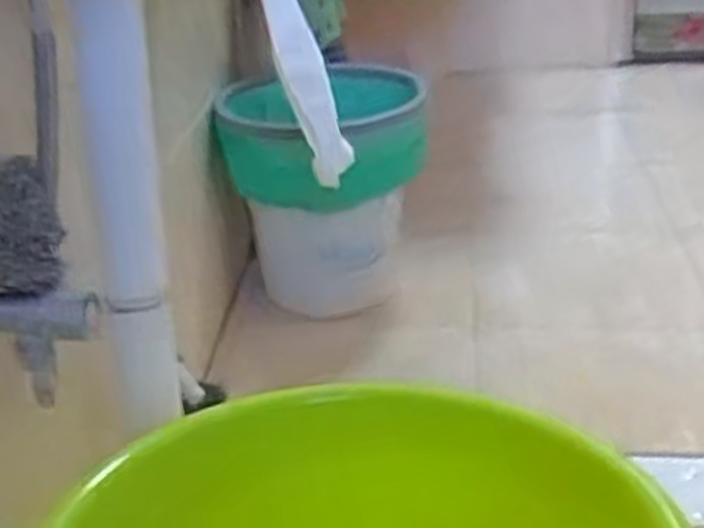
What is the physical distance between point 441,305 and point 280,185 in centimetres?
30.5

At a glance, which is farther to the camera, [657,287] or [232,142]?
[657,287]

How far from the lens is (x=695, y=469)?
1.049 m

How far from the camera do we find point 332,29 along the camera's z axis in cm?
141.3

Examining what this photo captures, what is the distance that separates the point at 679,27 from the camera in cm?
246.0

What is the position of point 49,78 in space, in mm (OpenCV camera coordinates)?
(-176, -108, 608)

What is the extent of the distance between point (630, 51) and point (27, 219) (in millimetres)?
1995

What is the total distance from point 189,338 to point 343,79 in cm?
45.2

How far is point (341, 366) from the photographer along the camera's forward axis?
1356mm

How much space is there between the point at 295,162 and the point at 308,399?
58.1cm

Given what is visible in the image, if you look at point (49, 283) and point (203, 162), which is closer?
point (49, 283)

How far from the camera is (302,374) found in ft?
4.404

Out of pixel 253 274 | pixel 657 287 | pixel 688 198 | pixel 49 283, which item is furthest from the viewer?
pixel 688 198

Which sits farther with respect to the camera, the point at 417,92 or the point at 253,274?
the point at 253,274

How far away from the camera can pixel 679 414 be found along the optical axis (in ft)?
3.654

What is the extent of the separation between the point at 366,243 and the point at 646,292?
1.177 feet

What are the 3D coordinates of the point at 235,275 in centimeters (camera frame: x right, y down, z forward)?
(-16.7, 1.7, 150.4)

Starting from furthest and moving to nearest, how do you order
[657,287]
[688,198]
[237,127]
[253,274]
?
1. [688,198]
2. [253,274]
3. [657,287]
4. [237,127]

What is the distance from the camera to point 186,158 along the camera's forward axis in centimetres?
125.9

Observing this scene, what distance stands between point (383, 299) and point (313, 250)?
0.155m

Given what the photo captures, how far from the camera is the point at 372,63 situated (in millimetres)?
1455

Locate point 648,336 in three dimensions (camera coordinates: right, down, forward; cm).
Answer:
(34.5, 8.6, 125.0)

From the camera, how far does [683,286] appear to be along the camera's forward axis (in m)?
1.391
